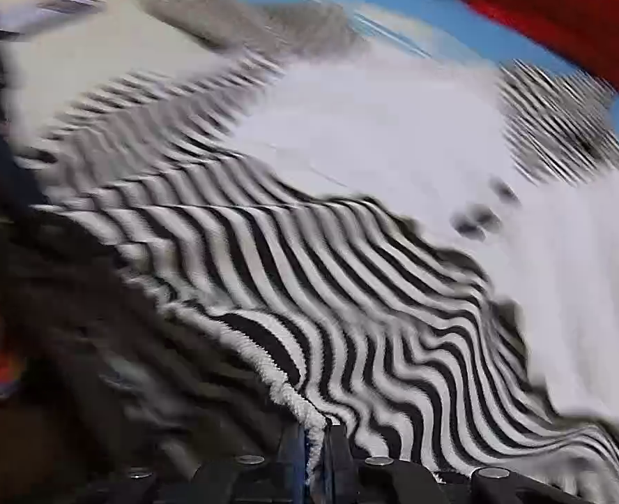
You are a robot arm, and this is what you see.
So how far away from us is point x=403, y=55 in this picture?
0.641 m.
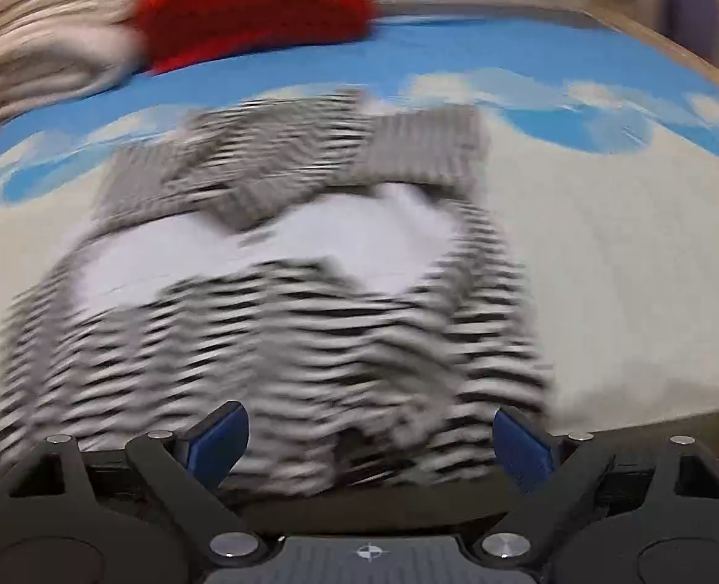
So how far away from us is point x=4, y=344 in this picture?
0.390 m.
